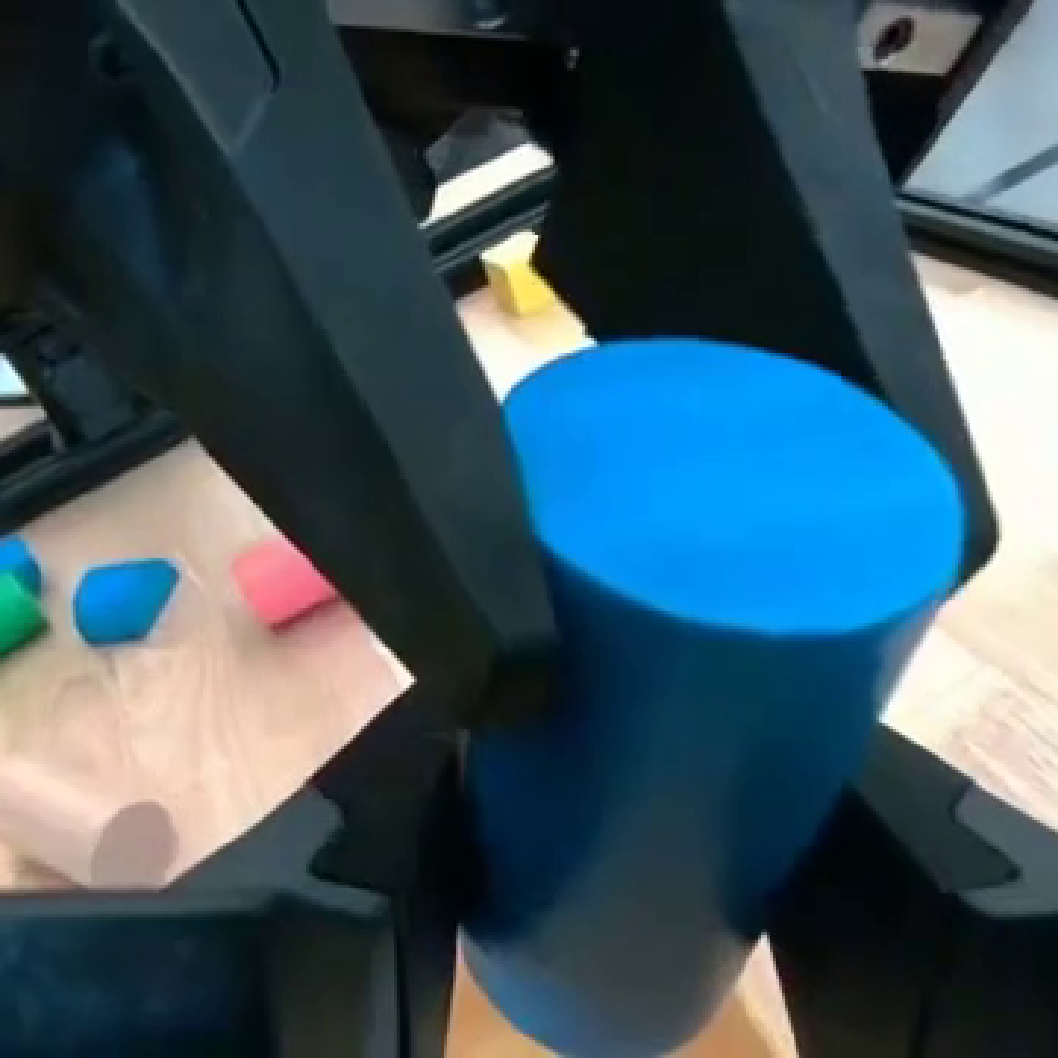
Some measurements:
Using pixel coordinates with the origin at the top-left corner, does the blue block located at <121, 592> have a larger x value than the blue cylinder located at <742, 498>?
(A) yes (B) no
B
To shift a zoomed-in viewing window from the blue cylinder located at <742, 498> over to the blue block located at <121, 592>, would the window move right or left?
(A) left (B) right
A
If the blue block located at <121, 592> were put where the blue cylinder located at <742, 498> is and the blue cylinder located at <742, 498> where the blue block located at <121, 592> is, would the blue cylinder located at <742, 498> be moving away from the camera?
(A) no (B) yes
B
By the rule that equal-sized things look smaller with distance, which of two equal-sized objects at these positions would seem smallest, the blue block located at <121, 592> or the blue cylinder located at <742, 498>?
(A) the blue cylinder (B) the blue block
B
